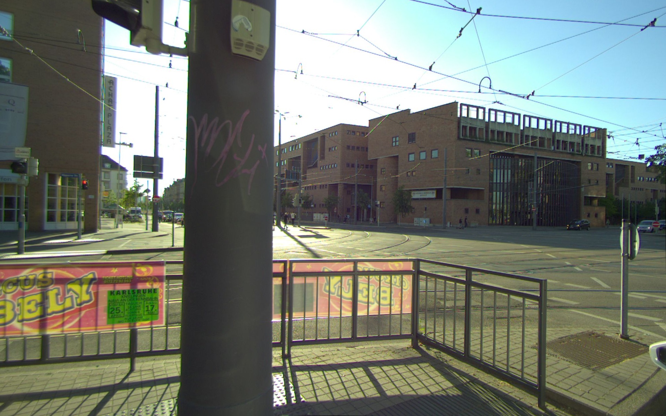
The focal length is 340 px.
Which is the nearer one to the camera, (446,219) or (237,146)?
(237,146)

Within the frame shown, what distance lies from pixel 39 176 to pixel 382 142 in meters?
56.7

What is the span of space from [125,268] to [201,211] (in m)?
8.32

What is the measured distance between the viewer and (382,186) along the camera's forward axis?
69350 mm

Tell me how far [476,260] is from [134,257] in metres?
11.1

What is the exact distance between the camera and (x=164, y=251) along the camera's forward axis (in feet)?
40.0

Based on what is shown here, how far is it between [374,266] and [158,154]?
2556 cm

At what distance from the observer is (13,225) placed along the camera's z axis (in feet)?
70.8

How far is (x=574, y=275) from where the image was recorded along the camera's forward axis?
9.01 metres

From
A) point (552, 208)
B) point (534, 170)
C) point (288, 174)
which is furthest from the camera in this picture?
point (552, 208)

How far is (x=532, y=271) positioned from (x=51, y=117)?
28.2 meters

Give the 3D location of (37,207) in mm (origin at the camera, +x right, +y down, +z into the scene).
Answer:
(-19131, -164, 21910)

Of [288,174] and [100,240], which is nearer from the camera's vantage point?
[100,240]

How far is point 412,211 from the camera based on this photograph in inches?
2490

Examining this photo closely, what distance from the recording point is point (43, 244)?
14336mm

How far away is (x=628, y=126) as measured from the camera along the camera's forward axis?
1534cm

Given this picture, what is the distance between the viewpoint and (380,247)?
1516cm

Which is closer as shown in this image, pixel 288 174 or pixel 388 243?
pixel 388 243

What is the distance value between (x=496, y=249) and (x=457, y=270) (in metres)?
7.09

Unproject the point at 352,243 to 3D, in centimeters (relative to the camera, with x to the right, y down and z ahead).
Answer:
(83, 155, 1670)

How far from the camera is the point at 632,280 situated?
8.39m

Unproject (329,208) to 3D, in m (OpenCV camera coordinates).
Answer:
(-1.33, -0.40, 74.61)

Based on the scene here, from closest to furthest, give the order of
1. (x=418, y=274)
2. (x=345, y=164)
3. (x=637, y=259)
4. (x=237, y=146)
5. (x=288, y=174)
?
(x=237, y=146)
(x=418, y=274)
(x=637, y=259)
(x=288, y=174)
(x=345, y=164)
